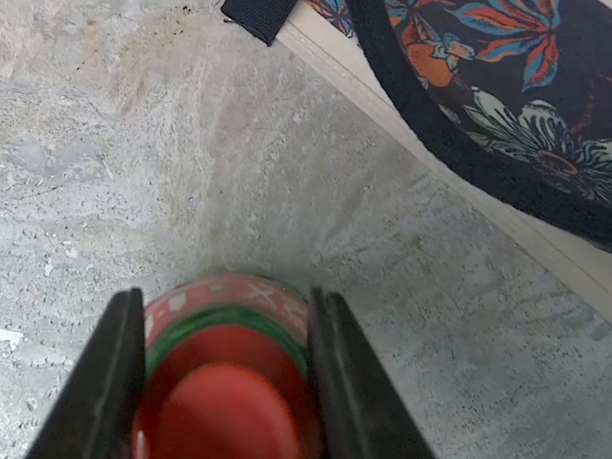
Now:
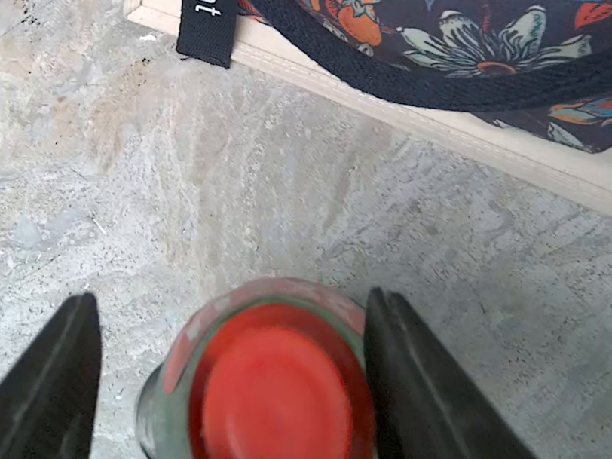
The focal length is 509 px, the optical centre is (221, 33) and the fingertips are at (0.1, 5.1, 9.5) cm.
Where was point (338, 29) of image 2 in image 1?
[407, 63]
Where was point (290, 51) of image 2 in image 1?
[349, 59]
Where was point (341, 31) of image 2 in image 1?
[410, 66]
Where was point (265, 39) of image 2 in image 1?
[318, 32]
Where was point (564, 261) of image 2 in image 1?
[536, 333]
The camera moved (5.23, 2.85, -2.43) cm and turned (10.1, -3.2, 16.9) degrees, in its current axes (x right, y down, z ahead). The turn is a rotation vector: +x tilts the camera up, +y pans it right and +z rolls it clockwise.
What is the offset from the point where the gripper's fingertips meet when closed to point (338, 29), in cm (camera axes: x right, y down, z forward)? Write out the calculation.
In image 1: (407, 63)
Lens distortion: small
With the camera's turn undone = (407, 63) rotated by (-10.1, 3.2, -16.9) degrees = (457, 93)
Disparity in x = 457 - 338 = 119 px
Pixels from centre = 457 - 221 = 236 px
Depth = (focal length * move right - pixels from centre * move ahead) / disparity = (509 * 5.23 - 236 * (-2.43)) / 119 = (2662.07 - (-573.48)) / 119 = 3235.55 / 119 = 27.2 cm
Right of the camera = (x - centre x) * depth / focal length = (338 - 221) * 27.2 / 509 = 6.3 cm
Down from the camera = (y - centre y) * depth / focal length = (29 - 33) * 27.2 / 509 = -0.2 cm
Offset = (right, down, depth) - fingertips = (6.3, -0.2, 27.2) - (0.1, 5.1, 9.5) = (6.2, -5.3, 17.7) cm
Between the fingers? no
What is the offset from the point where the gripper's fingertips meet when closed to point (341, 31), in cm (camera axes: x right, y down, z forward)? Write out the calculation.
In image 1: (410, 66)
Lens distortion: small
With the camera's turn undone = (410, 66) rotated by (-10.1, 3.2, -16.9) degrees = (461, 95)
Disparity in x = 461 - 341 = 120 px
Pixels from centre = 461 - 221 = 240 px
Depth = (focal length * move right - pixels from centre * move ahead) / disparity = (509 * 5.23 - 240 * (-2.43)) / 120 = (2662.07 - (-583.2)) / 120 = 3245.27 / 120 = 27.0 cm
Right of the camera = (x - centre x) * depth / focal length = (341 - 221) * 27.0 / 509 = 6.4 cm
Down from the camera = (y - centre y) * depth / focal length = (31 - 33) * 27.0 / 509 = -0.1 cm
Offset = (right, down, depth) - fingertips = (6.4, -0.1, 27.0) - (0.1, 5.1, 9.5) = (6.3, -5.2, 17.5) cm
Between the fingers? no
